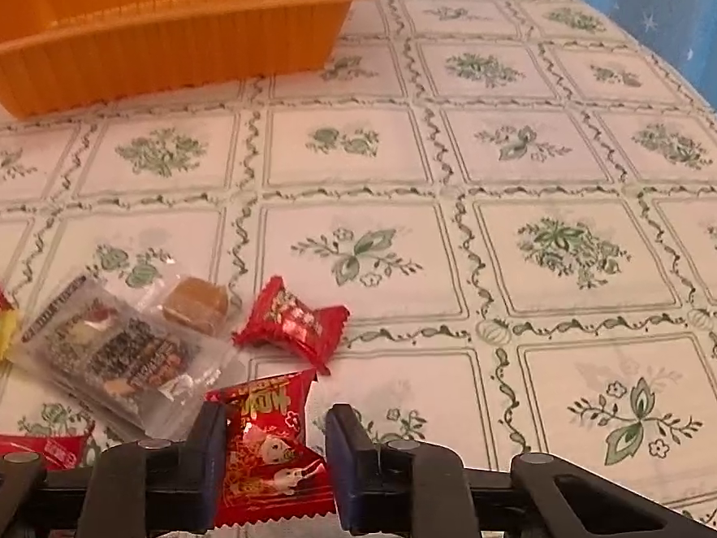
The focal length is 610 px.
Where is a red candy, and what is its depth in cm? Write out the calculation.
Pixel: (284, 321)
Edge pixels: (252, 308), (339, 340)
Apparent size = √((339 - 252)² + (340 - 308)²) = 93 px
Physical size ≈ 3.5 cm
Distance = focal length · physical size / apparent size = 610 · 3.5 / 93 = 23.0 cm
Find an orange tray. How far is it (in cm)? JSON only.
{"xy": [131, 28], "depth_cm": 31.1}
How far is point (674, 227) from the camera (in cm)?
25.8
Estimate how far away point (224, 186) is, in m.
0.30
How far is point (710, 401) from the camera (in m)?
0.19
